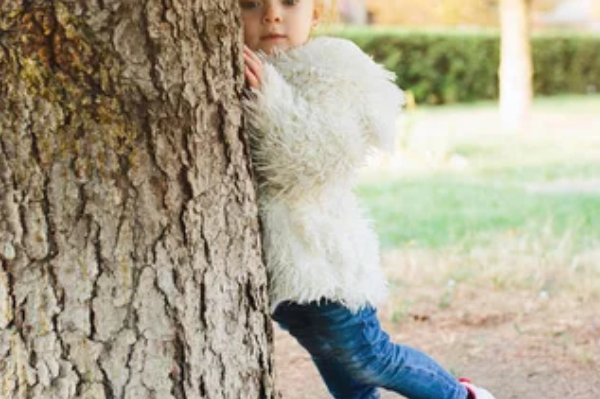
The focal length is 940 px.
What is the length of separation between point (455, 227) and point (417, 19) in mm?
26471

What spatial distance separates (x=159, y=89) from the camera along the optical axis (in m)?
1.79

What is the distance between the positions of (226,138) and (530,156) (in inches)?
345

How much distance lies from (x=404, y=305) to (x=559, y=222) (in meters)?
2.31

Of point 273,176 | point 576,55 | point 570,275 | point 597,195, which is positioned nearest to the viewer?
point 273,176

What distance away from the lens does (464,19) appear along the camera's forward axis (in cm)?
3231

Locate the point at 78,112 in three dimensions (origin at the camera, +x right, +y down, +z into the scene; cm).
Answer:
(-41, -16, 172)

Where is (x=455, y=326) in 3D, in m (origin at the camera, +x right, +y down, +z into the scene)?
(0.68, 0.56, 4.14)

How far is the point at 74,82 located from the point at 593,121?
48.5ft

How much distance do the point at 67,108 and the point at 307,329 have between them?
870 mm

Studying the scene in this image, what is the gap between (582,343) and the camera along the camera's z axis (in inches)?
153

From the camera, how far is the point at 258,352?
2.02 metres

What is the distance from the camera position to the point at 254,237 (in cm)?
201

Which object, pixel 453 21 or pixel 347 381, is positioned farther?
pixel 453 21

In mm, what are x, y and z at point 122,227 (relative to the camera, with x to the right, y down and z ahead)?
(-338, 54, 1773)

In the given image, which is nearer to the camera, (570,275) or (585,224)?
(570,275)

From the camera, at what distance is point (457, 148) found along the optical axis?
10723 mm

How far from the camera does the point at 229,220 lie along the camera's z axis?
1.94 metres

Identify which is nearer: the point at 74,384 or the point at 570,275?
the point at 74,384

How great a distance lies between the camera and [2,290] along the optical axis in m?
1.75

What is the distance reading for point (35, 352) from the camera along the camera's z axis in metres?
1.77

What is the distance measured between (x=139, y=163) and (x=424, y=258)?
3.72m

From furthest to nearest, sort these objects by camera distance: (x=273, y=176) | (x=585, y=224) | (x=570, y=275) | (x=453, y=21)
(x=453, y=21), (x=585, y=224), (x=570, y=275), (x=273, y=176)
